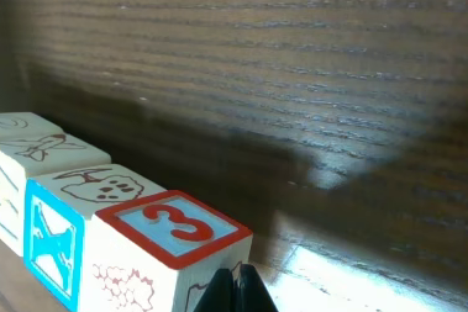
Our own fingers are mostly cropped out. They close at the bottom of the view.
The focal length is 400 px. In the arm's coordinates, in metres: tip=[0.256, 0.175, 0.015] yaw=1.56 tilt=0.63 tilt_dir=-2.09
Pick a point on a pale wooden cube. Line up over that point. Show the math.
Pale wooden cube: at (163, 241)
Where the gripper would land: (275, 260)
Offset right in the image ≈ -0.013 m
Offset up in the image ≈ 0.014 m
Image right, in the arm's axes = (cos(yaw), sin(yaw)) = (cos(1.56), sin(1.56)) = (0.011, 1.000)
Image up, in the arm's axes = (-sin(yaw), cos(yaw)) = (-1.000, 0.011)
Move = offset right × image right + offset up × image up = -0.013 × (0.011, 1.000) + 0.014 × (-1.000, 0.011) = (-0.014, -0.013) m
Goal = tip + move = (0.256, 0.175) + (-0.014, -0.013) = (0.242, 0.162) m
Length of the move = √((-0.014)² + (-0.013)²) = 0.019 m
Lined up before moving (within 0.02 m)? 0.019 < 0.02, so yes
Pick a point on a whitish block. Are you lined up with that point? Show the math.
Whitish block: at (68, 194)
Where the gripper would land: (275, 260)
Offset right in the image ≈ -0.047 m
Offset up in the image ≈ 0.020 m
Image right, in the arm's axes = (cos(yaw), sin(yaw)) = (cos(1.56), sin(1.56)) = (0.011, 1.000)
Image up, in the arm's axes = (-sin(yaw), cos(yaw)) = (-1.000, 0.011)
Move = offset right × image right + offset up × image up = -0.047 × (0.011, 1.000) + 0.020 × (-1.000, 0.011) = (-0.021, -0.047) m
Goal = tip + move = (0.256, 0.175) + (-0.021, -0.047) = (0.235, 0.128) m
Length of the move = √((-0.021)² + (-0.047)²) = 0.051 m
Lined up (within 0.02 m)? 0.051 ≥ 0.02, so no
